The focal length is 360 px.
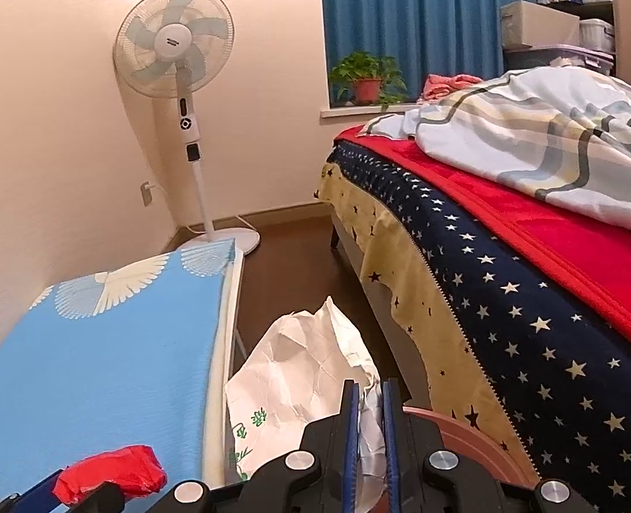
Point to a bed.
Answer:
(605, 295)

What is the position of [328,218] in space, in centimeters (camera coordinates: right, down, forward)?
(6.0, -17.8, 169.0)

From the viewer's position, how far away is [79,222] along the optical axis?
32.38 inches

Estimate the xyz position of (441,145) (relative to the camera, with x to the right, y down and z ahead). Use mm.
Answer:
(181, -171, 499)

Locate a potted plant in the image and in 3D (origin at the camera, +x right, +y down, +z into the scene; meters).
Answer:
(367, 81), at (0.237, -0.909, 1.691)

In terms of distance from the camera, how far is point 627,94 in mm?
400

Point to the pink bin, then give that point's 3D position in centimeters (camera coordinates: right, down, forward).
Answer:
[464, 442], at (13.2, 16.7, 27.4)

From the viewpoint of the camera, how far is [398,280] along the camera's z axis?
1.623 ft

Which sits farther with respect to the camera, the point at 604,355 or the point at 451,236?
the point at 451,236

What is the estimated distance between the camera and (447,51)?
1961 mm

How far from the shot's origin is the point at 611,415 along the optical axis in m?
0.13

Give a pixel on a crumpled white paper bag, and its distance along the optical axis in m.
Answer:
(300, 383), 0.169 m

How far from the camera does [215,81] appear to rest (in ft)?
4.60

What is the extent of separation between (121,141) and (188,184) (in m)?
0.48

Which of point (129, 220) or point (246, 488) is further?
point (129, 220)

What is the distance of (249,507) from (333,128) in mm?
1646

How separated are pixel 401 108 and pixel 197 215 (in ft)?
3.49

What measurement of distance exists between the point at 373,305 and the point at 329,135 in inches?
42.70

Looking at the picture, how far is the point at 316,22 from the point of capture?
1.35 meters

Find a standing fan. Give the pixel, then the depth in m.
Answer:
(177,60), 1.089 m

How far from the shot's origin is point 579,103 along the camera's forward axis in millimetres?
377

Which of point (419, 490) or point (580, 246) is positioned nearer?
point (419, 490)
